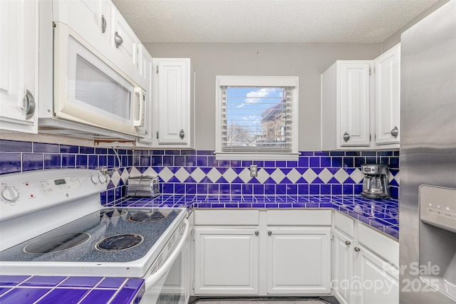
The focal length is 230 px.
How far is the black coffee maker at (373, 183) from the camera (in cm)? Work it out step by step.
Edge pixels: (375, 163), (375, 199)
True size ≈ 32.1 cm
Size in pixels = 199 − 163 = 36 px
Distance from the camera = focal length × true size / size in pixels = 230 × 32.1 / 36 = 205.1 cm
